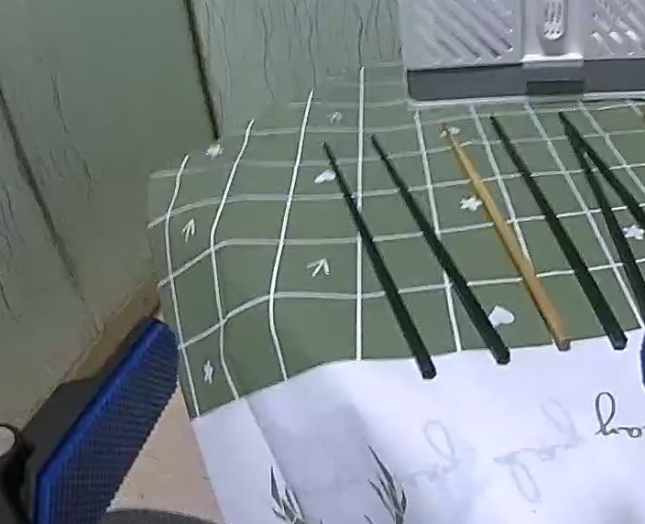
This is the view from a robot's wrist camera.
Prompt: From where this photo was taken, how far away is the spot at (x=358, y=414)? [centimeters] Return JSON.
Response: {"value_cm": 25.6}

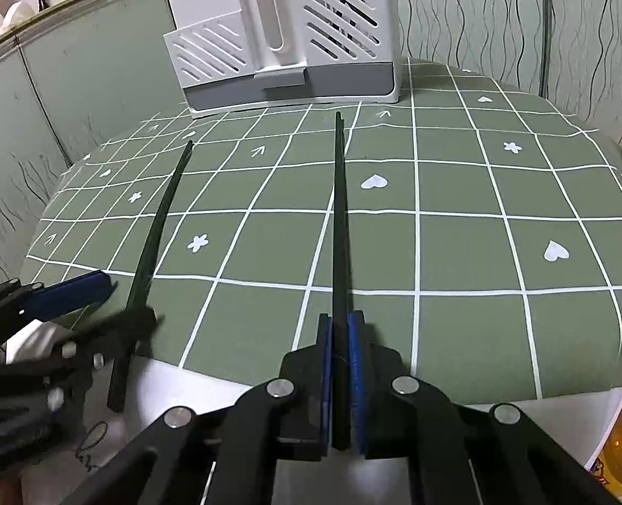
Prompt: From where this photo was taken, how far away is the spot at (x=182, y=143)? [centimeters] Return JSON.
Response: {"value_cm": 29.9}

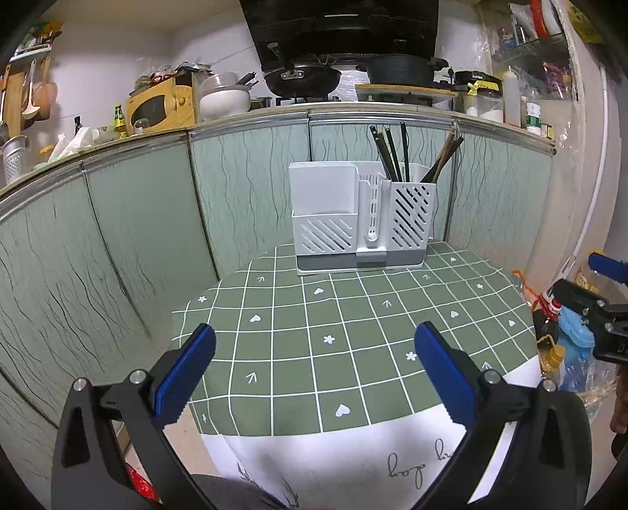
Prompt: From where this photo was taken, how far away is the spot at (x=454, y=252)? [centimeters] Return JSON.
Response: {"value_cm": 47.5}

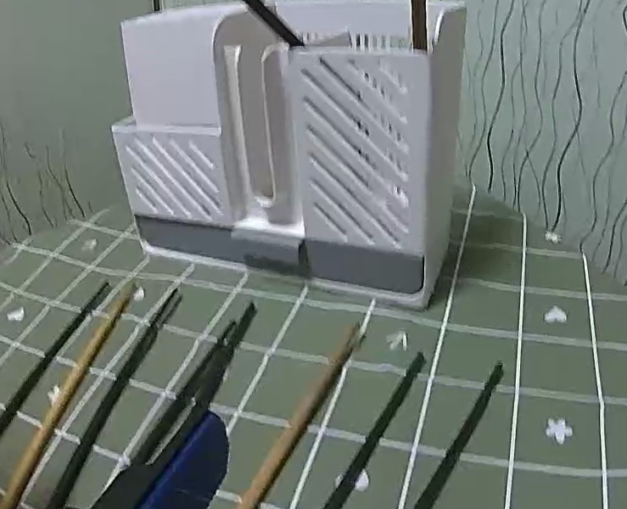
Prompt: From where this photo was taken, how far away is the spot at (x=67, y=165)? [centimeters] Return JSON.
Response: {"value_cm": 84.4}

